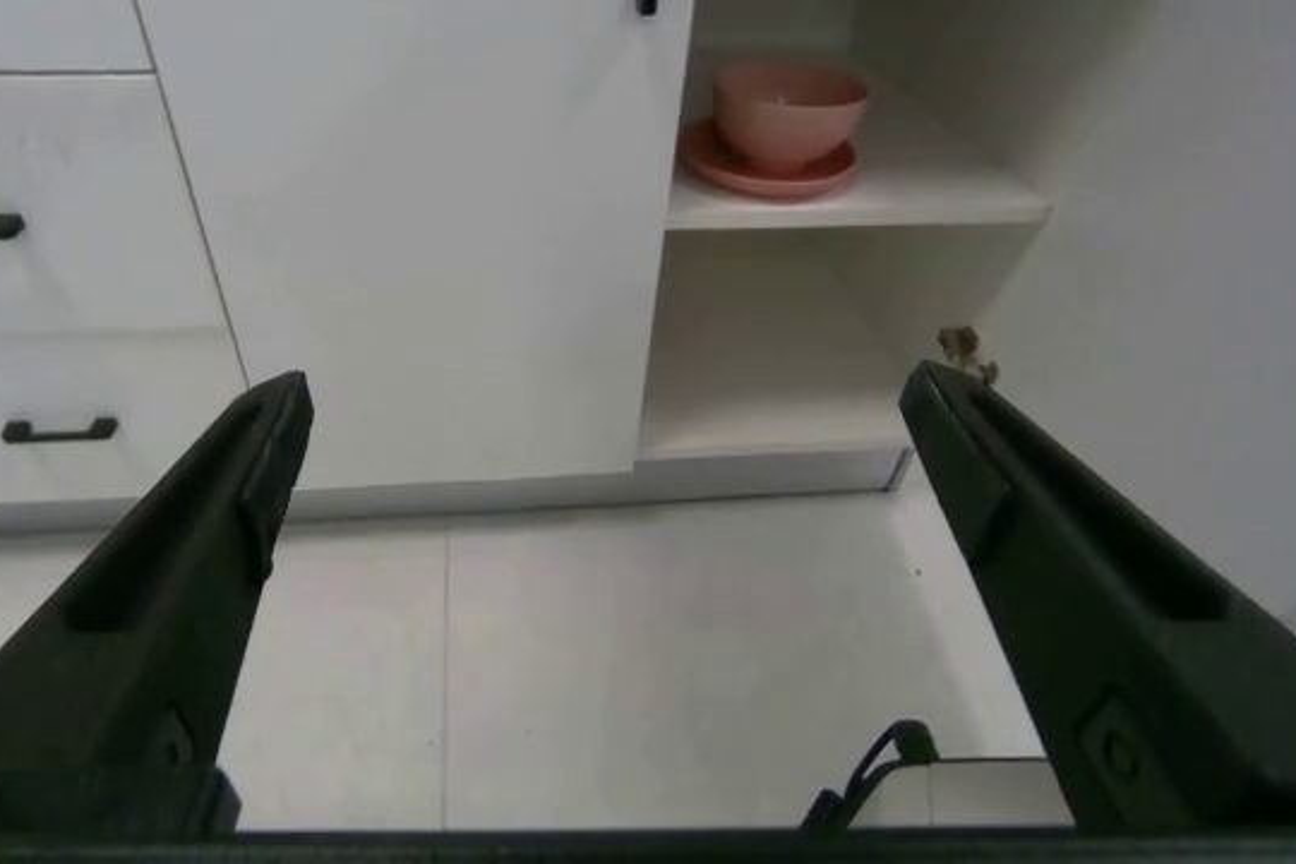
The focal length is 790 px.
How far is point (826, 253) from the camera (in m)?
1.138
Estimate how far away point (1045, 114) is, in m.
0.739
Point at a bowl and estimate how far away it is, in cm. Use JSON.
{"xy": [781, 133], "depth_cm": 72.1}
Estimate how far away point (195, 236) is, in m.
0.653
